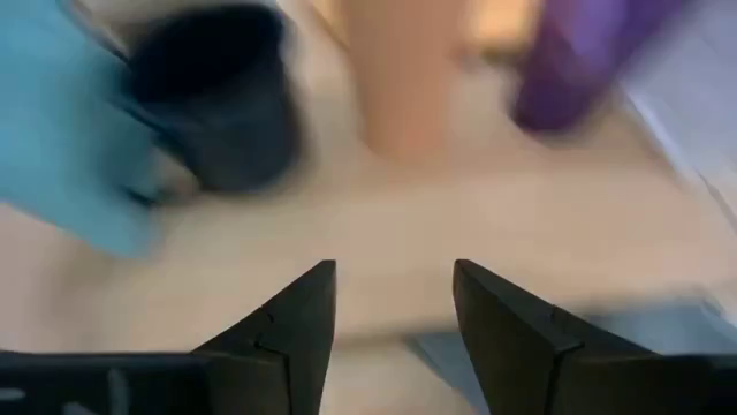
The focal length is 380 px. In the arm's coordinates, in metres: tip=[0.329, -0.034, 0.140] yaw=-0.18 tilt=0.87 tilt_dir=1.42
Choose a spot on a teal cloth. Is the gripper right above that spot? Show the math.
Teal cloth: pixel (75, 144)
Spot straight below the gripper: (388, 356)
Offset right in the image ≈ -0.168 m
Offset up in the image ≈ 0.089 m
Image right, in the arm's axes = (cos(yaw), sin(yaw)) = (cos(-0.18), sin(-0.18)) = (0.984, -0.179)
Image up, in the arm's axes = (-sin(yaw), cos(yaw)) = (0.179, 0.984)
Move = offset right × image right + offset up × image up = -0.168 × (0.984, -0.179) + 0.089 × (0.179, 0.984) = (-0.149, 0.118) m
New position = tip + move = (0.329, -0.034) + (-0.149, 0.118) = (0.180, 0.084) m
Distance to move = √((-0.149)² + 0.118²) = 0.190 m
Lined up (within 0.02 m)? 0.190 ≥ 0.02, so no
